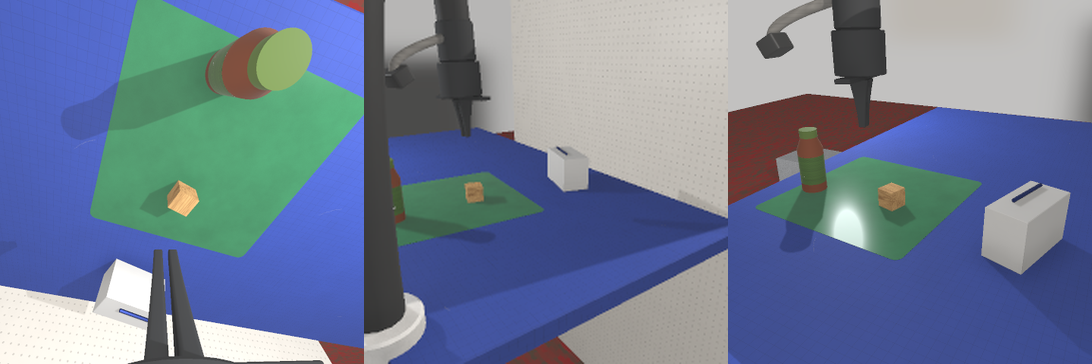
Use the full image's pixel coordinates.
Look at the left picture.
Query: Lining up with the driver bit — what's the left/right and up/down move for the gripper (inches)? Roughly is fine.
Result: To face the driver bit head-on, the hand should translate 2 inches left and 9 inches down.
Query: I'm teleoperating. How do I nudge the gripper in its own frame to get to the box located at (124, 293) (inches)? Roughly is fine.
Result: Your fingertips get to the box located at (124, 293) if you move the hand 2 inches left, 8 inches down and 3 inches forward.
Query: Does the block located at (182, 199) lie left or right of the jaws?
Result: Relative to the gripper, the block located at (182, 199) is on the right.
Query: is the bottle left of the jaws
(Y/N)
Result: N
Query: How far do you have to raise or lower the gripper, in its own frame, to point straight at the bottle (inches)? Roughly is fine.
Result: In tool coordinates, the vertical delta from the gripper's pointing axis to the bottle is 5 inches up.
